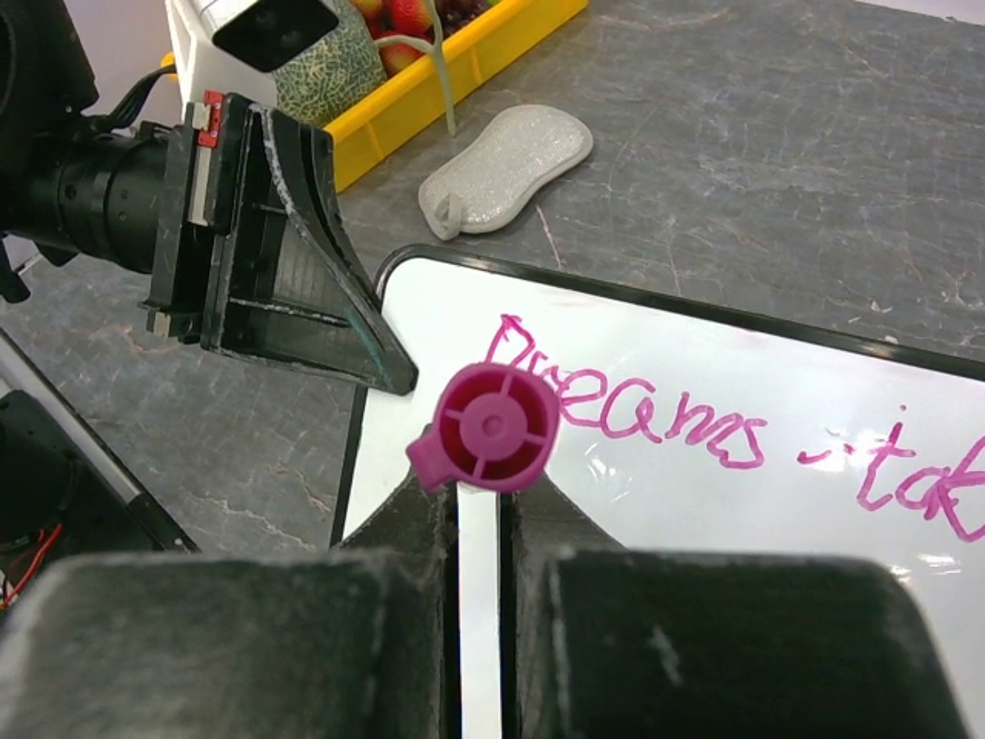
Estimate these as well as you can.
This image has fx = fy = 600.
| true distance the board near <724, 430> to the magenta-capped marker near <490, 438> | 153mm |
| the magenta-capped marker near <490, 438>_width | 17mm |
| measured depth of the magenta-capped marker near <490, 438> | 80mm |
